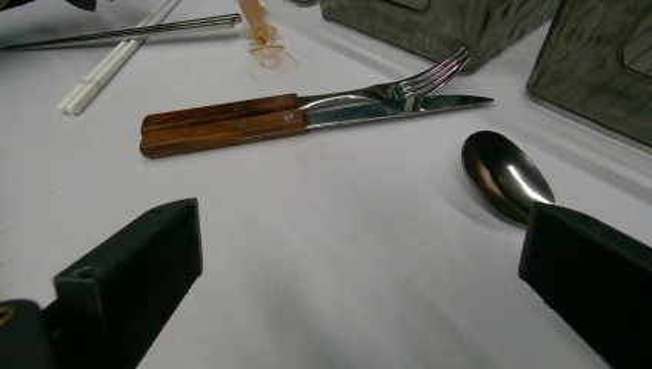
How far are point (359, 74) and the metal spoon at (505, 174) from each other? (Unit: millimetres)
~124 millimetres
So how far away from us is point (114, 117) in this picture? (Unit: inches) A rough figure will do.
~9 inches
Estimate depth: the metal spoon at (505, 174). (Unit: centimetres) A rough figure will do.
~14 centimetres
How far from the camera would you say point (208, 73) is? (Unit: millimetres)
~253 millimetres
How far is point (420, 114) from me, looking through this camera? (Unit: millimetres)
~193 millimetres
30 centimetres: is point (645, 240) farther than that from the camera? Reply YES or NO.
NO
